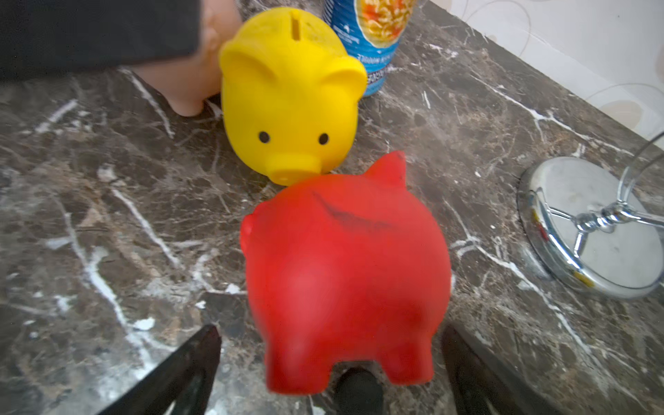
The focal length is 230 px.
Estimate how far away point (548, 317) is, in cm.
21.0
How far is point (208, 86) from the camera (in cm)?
20.2
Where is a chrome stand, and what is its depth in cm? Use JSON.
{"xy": [577, 192], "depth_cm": 24.4}
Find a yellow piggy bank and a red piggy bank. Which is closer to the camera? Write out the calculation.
Yellow piggy bank: pixel (294, 84), depth ≈ 13.0 cm
Red piggy bank: pixel (344, 248), depth ≈ 9.8 cm
Compare the depths: 9.8 < 13.0
Closer: red piggy bank
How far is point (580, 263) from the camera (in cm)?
21.5
